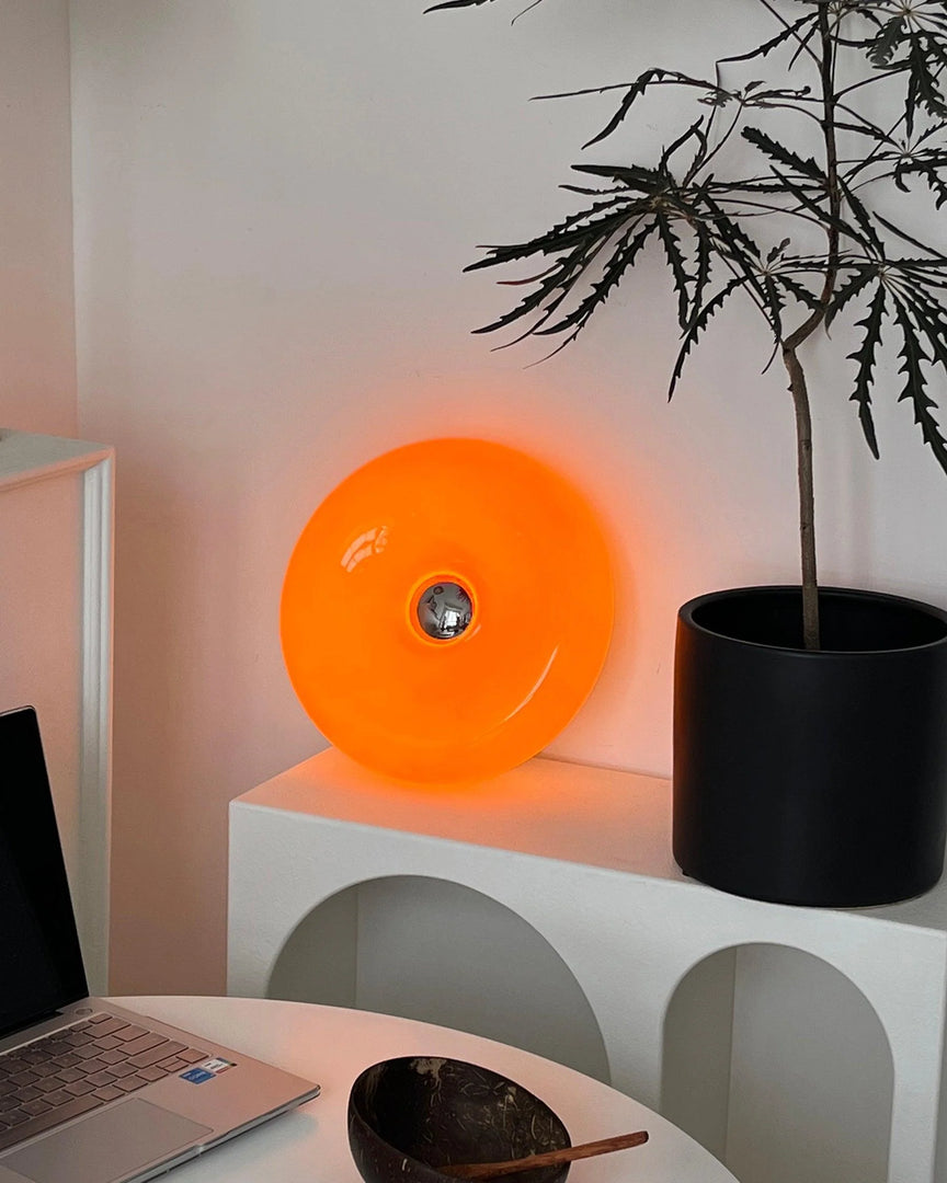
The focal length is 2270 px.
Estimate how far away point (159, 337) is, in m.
2.344
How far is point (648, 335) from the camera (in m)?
2.112
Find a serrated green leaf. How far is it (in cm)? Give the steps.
Location: (868, 366)
Endpoints: (875, 458), (878, 284)
Apparent size = sqrt((878 - 875)^2 + (458 - 284)^2) = 174 px
Actual size ≈ 14.0 cm
Distance from the camera = focal length * actual size / apparent size = 2270 * 14.0 / 174 = 182.6 cm
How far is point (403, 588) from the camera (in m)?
2.044
